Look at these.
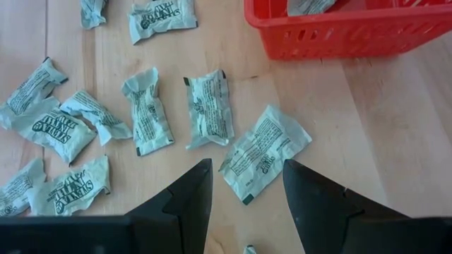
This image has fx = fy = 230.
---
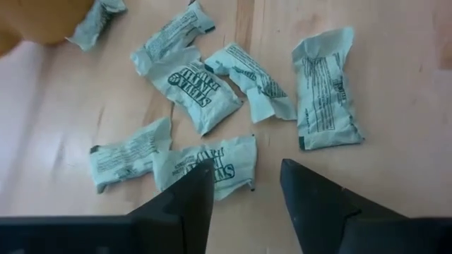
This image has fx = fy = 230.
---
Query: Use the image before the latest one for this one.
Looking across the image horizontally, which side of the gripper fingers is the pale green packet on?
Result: left
